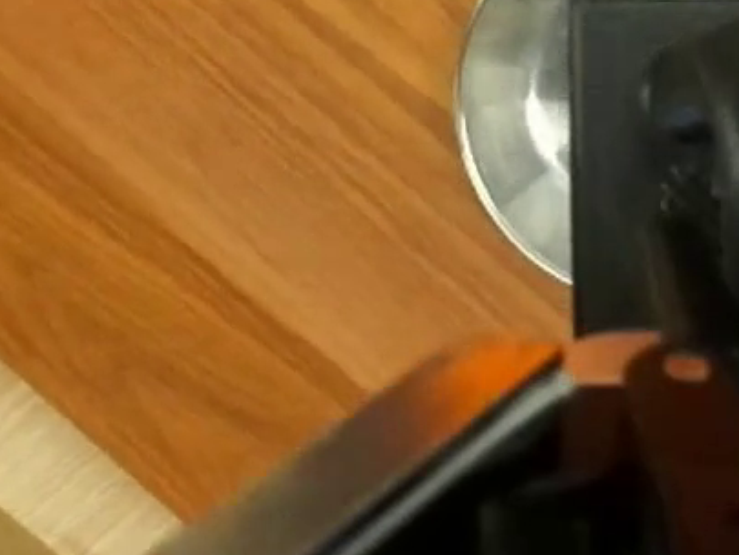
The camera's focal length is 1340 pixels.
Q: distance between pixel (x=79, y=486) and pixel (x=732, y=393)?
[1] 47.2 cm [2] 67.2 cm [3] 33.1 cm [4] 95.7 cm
1
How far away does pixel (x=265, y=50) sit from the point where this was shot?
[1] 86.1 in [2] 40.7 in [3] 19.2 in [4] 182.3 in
3
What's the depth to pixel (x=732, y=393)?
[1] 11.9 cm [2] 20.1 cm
1
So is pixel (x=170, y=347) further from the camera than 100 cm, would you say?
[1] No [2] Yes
1
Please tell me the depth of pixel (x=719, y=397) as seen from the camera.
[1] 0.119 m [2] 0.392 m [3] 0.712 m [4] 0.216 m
1
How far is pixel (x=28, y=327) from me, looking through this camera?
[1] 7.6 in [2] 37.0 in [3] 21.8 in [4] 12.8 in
3
